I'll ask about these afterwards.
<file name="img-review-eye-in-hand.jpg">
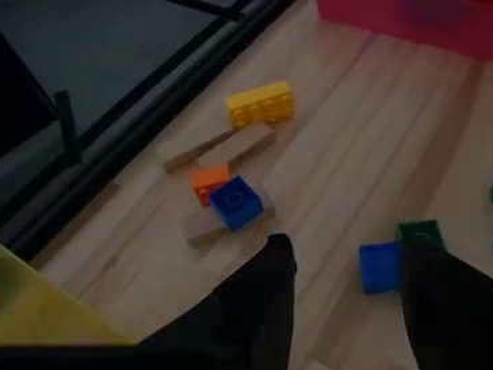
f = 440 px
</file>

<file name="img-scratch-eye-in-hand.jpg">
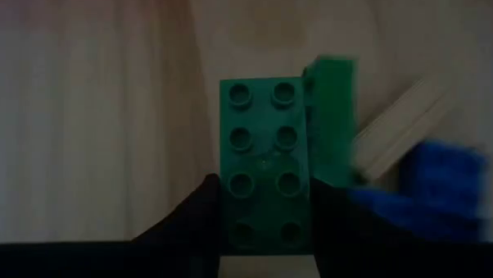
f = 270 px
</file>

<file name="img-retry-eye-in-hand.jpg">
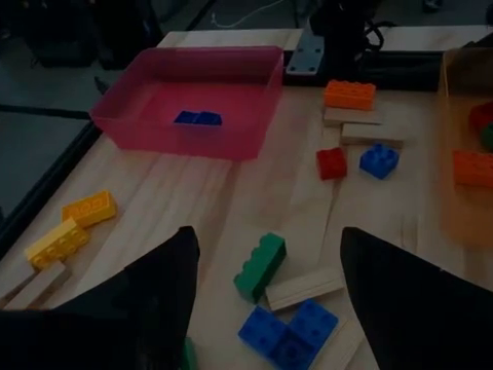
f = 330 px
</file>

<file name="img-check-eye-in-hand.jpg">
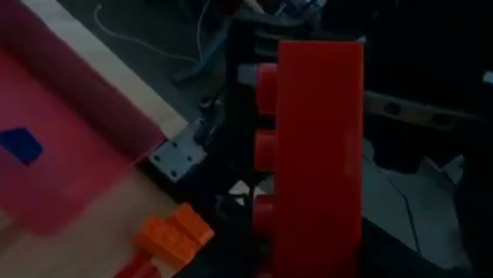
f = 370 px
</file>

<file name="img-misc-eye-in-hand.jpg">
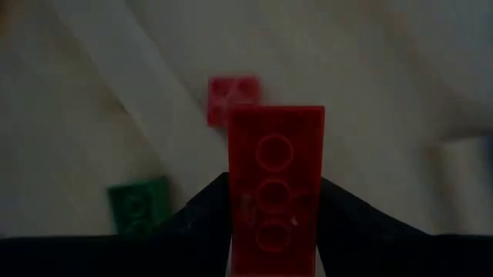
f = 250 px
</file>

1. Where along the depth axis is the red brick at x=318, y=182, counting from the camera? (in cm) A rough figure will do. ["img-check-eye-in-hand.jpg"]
roughly 8 centimeters
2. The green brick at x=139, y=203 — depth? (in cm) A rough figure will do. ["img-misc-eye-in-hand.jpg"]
roughly 16 centimeters
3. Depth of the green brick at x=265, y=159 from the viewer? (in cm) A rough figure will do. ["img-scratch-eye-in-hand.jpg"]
roughly 9 centimeters
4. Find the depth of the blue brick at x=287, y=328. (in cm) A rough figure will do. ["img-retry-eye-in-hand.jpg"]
roughly 29 centimeters
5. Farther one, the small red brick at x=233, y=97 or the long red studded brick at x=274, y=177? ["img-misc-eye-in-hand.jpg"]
the small red brick
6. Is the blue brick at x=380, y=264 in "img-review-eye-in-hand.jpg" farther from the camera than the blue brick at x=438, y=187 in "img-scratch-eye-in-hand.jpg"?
yes
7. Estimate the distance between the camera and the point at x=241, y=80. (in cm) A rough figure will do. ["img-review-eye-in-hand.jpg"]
roughly 50 centimeters
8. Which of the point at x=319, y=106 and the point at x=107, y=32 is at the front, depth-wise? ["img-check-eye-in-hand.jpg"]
the point at x=319, y=106
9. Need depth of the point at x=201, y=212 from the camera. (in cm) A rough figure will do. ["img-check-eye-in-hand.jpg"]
roughly 49 centimeters
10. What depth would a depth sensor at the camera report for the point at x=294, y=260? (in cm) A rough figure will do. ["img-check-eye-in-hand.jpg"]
roughly 8 centimeters
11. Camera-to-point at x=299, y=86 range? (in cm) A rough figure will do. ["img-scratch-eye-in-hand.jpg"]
roughly 10 centimeters
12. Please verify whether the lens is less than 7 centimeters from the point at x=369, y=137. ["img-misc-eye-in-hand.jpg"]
no
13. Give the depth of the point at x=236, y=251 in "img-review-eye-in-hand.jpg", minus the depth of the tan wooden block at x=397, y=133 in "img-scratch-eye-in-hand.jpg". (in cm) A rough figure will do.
23 centimeters
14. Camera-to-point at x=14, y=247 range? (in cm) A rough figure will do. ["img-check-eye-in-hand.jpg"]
roughly 33 centimeters
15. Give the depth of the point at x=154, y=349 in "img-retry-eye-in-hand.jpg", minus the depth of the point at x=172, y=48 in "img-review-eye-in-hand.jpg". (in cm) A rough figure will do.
-196 centimeters
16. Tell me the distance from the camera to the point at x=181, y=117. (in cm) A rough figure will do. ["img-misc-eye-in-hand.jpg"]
roughly 18 centimeters
